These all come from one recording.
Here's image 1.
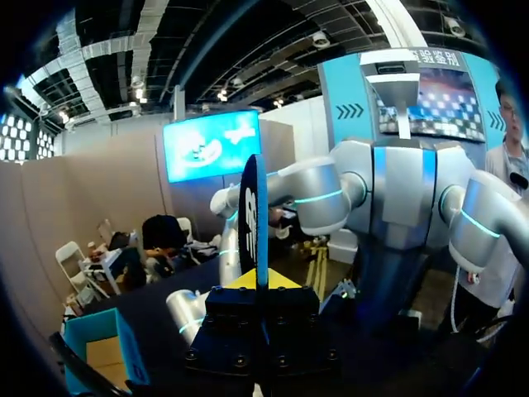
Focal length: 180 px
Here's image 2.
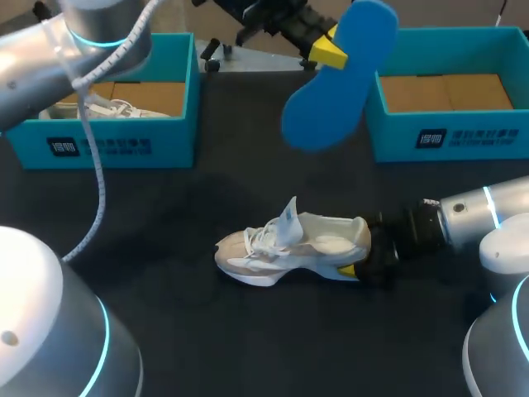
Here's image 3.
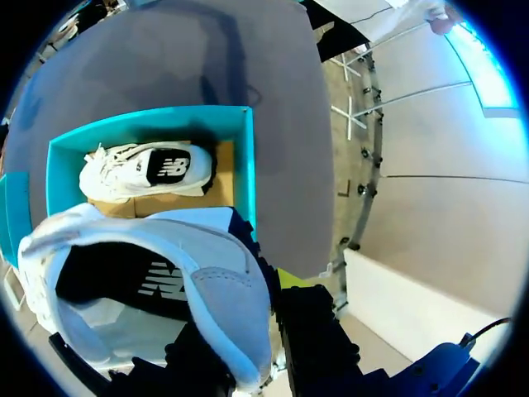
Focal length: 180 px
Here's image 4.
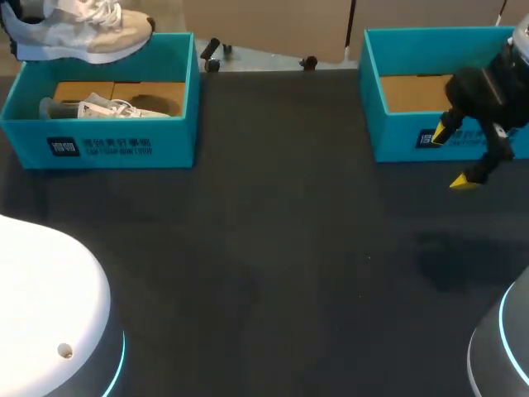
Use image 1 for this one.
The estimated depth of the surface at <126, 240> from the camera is 1.37 m.
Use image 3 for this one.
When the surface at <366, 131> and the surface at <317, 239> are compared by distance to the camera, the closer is the surface at <317, 239>.
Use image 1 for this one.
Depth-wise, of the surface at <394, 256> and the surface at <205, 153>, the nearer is the surface at <394, 256>.
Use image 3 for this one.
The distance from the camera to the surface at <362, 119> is 1.34 m.
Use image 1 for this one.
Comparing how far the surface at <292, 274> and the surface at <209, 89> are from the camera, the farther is the surface at <209, 89>.
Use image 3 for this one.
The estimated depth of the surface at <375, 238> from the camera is 1.20 m.
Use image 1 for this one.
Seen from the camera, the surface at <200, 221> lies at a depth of 2.08 m.
